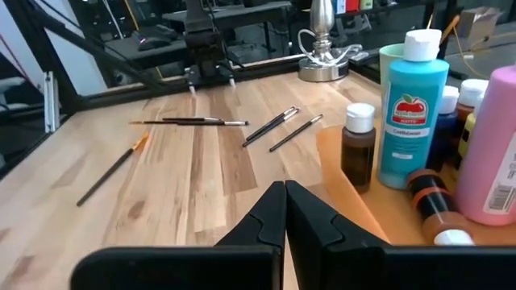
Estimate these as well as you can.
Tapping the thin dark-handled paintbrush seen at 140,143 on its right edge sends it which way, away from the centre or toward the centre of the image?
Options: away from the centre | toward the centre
away from the centre
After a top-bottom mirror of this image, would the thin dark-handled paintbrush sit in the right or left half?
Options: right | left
left
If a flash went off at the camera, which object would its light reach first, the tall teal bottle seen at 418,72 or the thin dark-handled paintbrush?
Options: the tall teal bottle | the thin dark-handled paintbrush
the tall teal bottle
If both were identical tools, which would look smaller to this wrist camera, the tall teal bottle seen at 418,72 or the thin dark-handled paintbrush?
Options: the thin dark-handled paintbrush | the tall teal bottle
the thin dark-handled paintbrush
